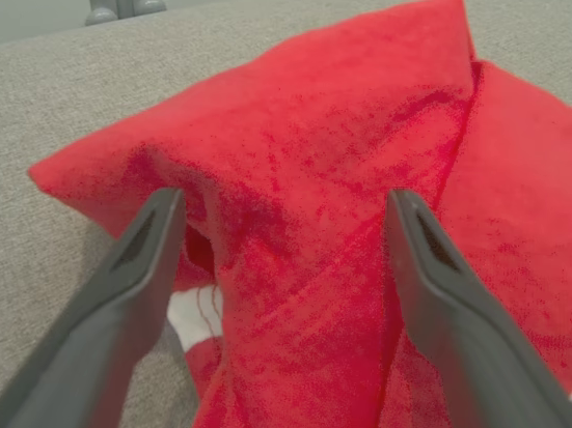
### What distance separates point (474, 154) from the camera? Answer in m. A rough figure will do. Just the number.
0.12

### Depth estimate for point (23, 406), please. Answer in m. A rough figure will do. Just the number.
0.06

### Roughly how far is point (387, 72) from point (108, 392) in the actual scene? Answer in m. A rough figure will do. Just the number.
0.10

